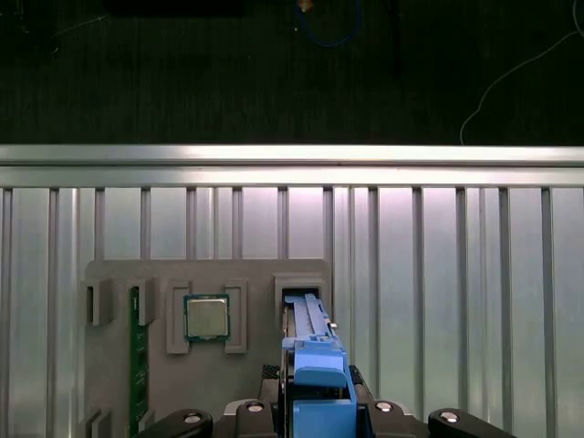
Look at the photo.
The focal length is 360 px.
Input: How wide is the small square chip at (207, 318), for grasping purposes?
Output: 3.6 cm.
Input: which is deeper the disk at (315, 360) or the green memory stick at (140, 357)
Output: The green memory stick.
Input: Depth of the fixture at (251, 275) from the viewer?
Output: 30.3 cm.
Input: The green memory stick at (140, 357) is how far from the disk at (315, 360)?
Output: 21.2 cm.
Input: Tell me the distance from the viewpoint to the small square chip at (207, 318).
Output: 28.9 cm.
